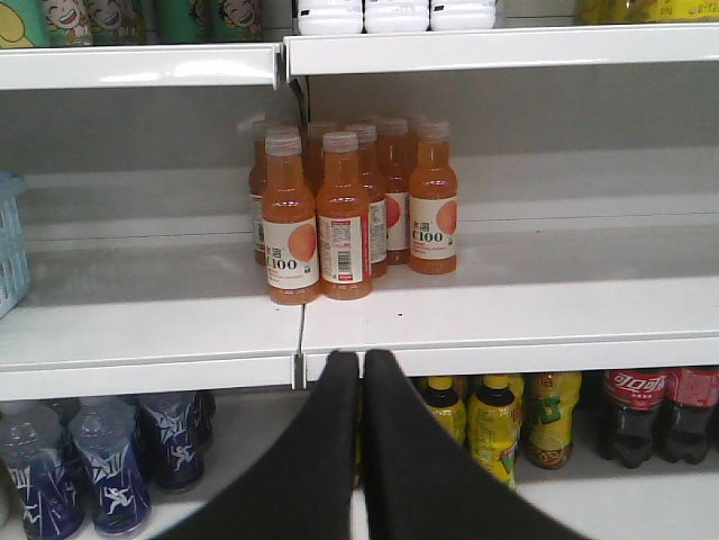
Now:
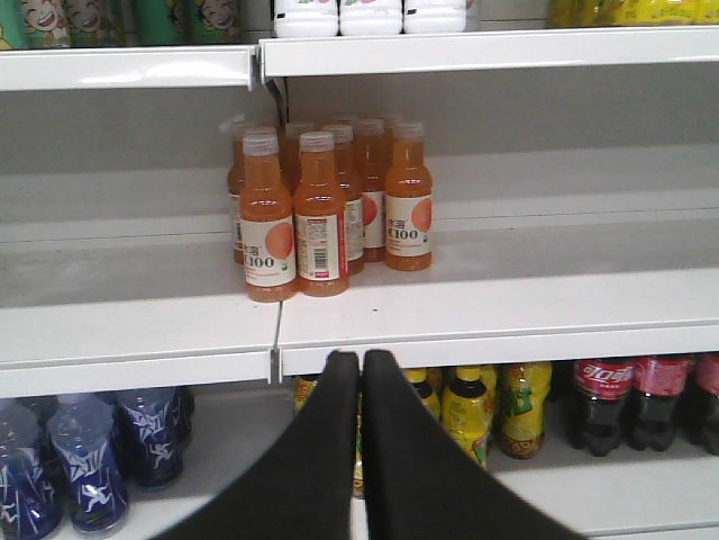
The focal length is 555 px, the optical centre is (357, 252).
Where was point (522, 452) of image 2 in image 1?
[550, 462]
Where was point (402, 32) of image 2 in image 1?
[429, 29]
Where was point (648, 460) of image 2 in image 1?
[681, 473]
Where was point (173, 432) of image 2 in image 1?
[194, 434]
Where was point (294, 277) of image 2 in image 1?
[317, 279]
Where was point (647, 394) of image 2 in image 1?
[681, 404]
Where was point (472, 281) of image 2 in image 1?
[499, 286]
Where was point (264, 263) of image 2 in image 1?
[287, 265]
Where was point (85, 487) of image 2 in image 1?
[107, 489]
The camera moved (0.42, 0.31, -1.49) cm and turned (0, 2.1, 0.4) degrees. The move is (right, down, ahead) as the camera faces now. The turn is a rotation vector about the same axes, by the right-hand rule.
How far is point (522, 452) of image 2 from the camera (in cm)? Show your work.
Same point in image 1: (550, 462)
Lens distortion: small
Corrected for the turn = (550, 462) rotated by (0, -2.1, -0.4) degrees = (529, 458)
Parallax in x = 529 - 522 = 7 px, too small to triangulate
Depth ≈ 82.2 cm
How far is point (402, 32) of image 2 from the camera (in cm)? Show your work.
Same point in image 1: (429, 29)
Lens distortion: small
Corrected for the turn = (429, 29) rotated by (0, -2.1, -0.4) degrees = (407, 29)
Parallax in x = 407 - 402 = 5 px, too small to triangulate
Depth ≈ 56.8 cm
